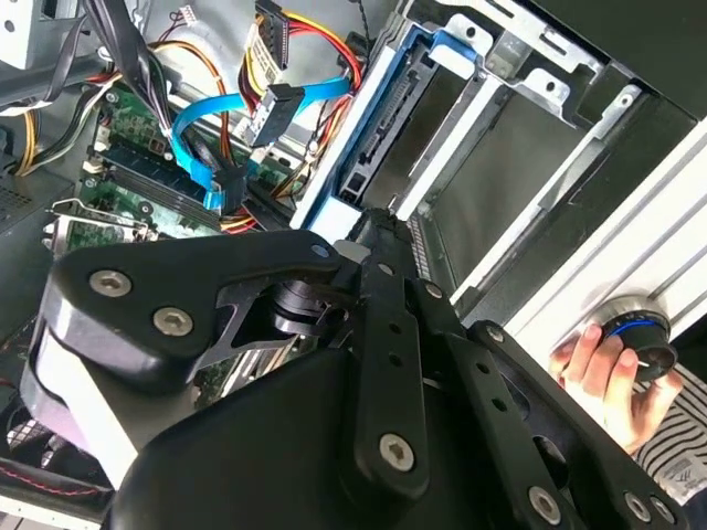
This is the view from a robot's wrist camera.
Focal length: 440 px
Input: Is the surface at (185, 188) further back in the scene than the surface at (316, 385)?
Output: Yep
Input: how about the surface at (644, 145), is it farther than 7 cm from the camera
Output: Yep
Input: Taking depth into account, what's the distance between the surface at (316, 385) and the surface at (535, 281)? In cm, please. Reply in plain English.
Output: The distance is about 13.8 cm.
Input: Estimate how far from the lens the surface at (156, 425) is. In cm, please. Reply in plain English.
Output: The depth is 6.4 cm.
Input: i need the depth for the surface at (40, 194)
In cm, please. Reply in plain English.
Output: Roughly 32.0 cm from the viewpoint.
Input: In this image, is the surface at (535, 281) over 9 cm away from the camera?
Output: Yep
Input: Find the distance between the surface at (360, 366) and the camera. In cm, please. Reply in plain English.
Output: Somewhere near 7.7 cm.
